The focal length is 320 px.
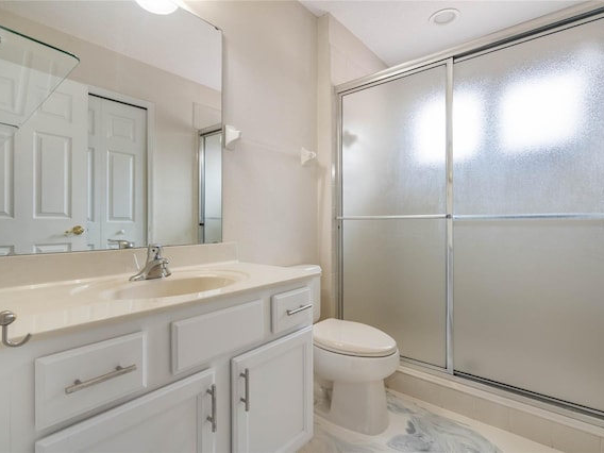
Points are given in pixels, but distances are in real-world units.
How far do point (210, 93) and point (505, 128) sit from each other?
1432 millimetres

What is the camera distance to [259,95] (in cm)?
173

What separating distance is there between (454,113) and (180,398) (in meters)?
1.78

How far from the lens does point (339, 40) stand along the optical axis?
217 cm

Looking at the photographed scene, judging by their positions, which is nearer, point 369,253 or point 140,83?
point 140,83

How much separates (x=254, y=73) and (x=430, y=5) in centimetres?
121

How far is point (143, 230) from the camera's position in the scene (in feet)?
4.10

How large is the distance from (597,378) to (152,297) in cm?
184

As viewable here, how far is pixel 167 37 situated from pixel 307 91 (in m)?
0.96

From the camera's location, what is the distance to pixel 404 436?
1.48 m

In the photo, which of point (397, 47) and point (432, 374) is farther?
point (397, 47)

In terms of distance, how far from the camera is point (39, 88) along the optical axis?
0.96m

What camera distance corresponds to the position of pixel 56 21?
105cm

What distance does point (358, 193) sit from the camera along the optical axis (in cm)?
208

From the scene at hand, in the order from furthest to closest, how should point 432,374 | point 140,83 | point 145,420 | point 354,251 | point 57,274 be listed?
point 354,251
point 432,374
point 140,83
point 57,274
point 145,420

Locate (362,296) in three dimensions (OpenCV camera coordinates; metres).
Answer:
(0.39, 0.45, 2.05)

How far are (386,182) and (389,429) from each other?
1.33m

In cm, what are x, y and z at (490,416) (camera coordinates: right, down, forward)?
(93, 93, 155)

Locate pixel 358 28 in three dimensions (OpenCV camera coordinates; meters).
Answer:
(0.40, -1.38, 2.20)

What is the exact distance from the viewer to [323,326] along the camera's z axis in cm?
170

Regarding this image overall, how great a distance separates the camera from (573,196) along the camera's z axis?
4.56ft

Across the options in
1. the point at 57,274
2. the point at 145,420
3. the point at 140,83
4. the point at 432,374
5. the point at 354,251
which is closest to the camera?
the point at 145,420
